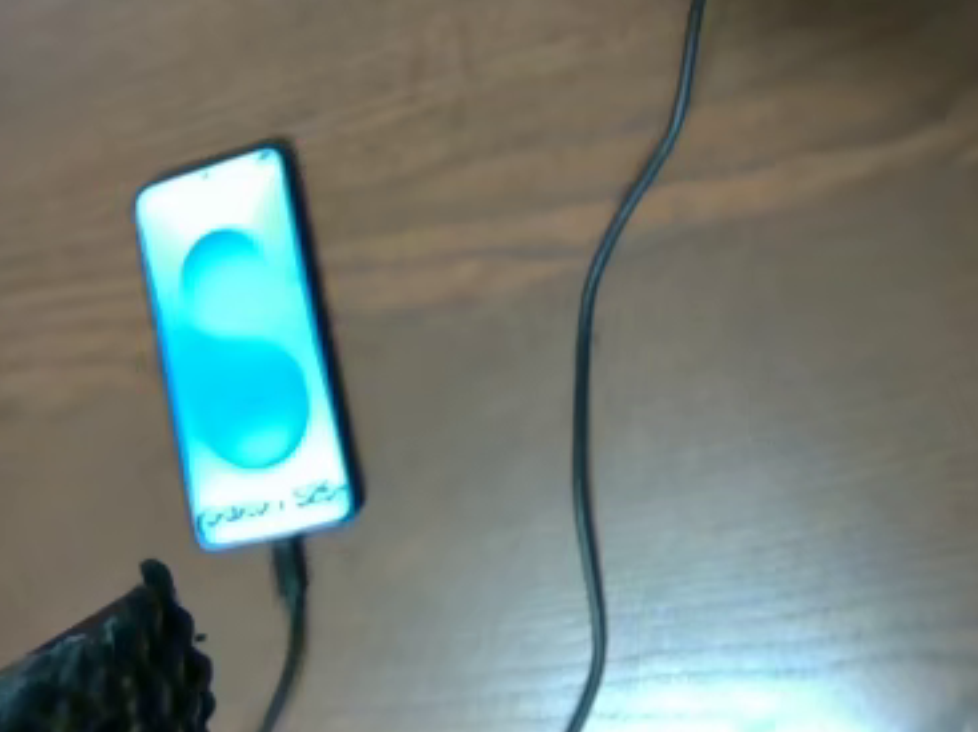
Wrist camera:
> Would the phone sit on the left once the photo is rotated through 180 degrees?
No
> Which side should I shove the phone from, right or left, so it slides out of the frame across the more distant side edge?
Left
